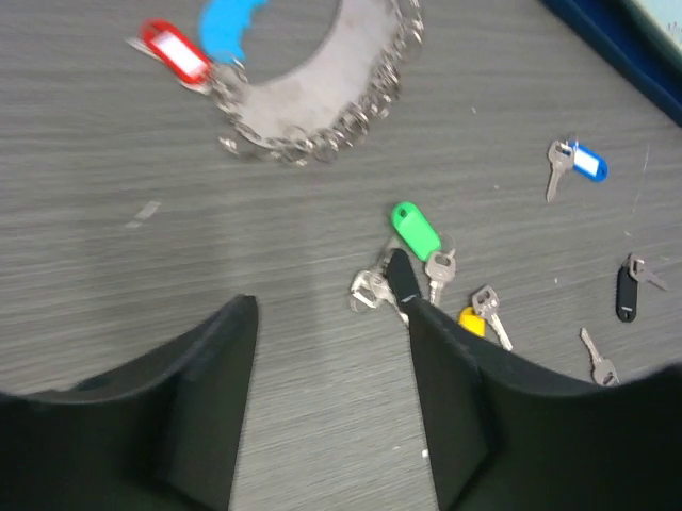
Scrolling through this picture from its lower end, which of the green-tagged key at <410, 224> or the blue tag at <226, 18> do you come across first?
the green-tagged key

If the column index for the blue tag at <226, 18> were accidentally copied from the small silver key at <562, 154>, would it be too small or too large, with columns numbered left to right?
too large

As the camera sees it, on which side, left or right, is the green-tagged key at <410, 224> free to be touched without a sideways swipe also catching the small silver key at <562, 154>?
left

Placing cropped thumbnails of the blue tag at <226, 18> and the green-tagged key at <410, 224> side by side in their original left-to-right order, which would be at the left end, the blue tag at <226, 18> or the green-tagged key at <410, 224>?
the blue tag

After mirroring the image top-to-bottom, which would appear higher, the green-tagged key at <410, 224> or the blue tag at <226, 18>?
the green-tagged key

